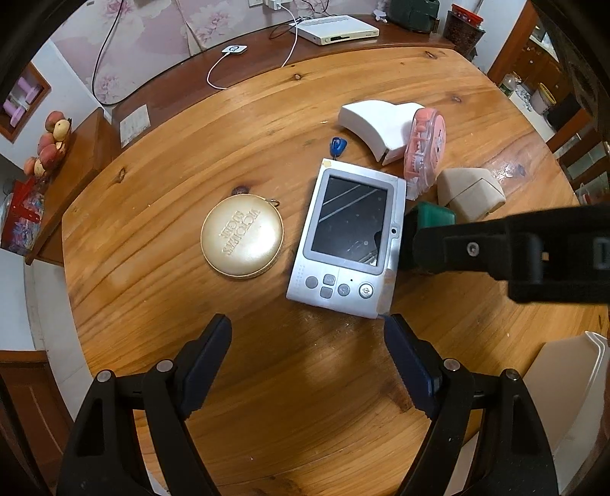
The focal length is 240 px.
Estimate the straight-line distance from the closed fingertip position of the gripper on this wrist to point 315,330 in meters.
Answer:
0.015

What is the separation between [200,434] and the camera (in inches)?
4.71

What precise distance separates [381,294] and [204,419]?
14.6 cm

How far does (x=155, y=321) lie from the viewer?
139 millimetres

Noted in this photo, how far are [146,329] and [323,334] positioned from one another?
0.128 m

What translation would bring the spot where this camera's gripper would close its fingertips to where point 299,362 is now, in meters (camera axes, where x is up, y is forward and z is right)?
(-0.032, 0.003, -0.004)

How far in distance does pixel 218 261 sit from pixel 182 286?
0.039 metres

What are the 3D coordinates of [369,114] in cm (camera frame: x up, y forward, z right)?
(10.5, 14.9, 4.7)

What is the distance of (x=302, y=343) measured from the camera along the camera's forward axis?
0.137m

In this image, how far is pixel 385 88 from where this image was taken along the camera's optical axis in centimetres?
18.9

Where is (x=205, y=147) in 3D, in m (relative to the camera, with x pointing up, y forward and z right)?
(0.092, 0.171, -0.085)

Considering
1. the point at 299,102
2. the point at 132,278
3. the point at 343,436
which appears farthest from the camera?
the point at 299,102

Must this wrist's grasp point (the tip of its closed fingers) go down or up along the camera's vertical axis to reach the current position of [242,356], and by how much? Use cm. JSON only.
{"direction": "down", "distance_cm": 2.9}

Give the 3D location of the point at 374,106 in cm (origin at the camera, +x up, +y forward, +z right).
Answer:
(11.8, 15.3, 5.5)

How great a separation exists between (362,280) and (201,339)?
83 millimetres

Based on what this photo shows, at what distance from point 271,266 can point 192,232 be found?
0.211 ft

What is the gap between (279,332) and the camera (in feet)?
0.454

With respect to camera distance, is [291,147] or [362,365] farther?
[291,147]

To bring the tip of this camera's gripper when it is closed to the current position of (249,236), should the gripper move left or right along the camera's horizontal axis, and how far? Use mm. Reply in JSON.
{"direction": "left", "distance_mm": 34}

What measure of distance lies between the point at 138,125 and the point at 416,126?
84.8 cm

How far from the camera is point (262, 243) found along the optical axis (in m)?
0.136

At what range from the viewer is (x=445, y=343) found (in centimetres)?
13.4

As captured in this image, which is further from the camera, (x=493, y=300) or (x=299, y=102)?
(x=299, y=102)

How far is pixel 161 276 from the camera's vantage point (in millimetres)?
146

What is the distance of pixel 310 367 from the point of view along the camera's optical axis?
133 millimetres

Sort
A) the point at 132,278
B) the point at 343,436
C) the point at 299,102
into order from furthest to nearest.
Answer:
the point at 299,102
the point at 132,278
the point at 343,436
